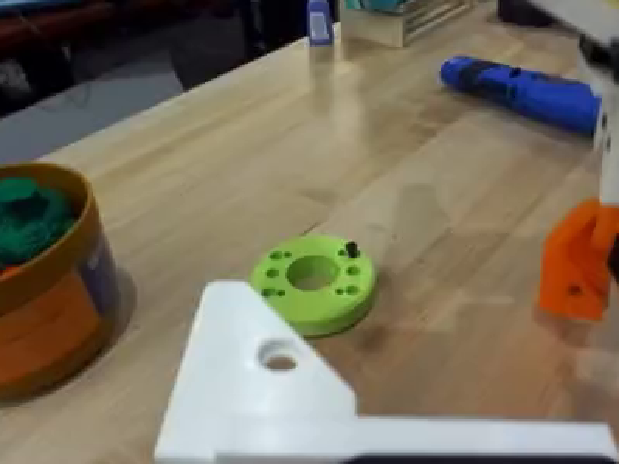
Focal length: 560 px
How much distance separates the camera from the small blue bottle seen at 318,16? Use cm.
Its depth is about 77.3 centimetres.
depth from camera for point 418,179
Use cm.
The camera is 51.6 centimetres from point 418,179.
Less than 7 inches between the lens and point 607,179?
No
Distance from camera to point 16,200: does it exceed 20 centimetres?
Yes
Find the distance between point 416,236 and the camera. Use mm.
The depth is 454 millimetres.
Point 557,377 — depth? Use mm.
Around 339 millimetres.
